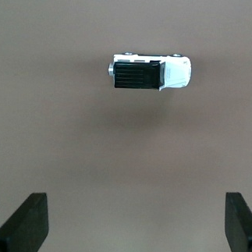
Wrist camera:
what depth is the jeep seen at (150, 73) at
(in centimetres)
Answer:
The jeep seen at (150, 73) lies at roughly 46.0 centimeters from the camera.
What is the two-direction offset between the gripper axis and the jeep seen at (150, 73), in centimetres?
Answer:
In the wrist camera view, aligning the jaws with the jeep seen at (150, 73) takes a move of 0.2 centimeters right and 5.2 centimeters up.
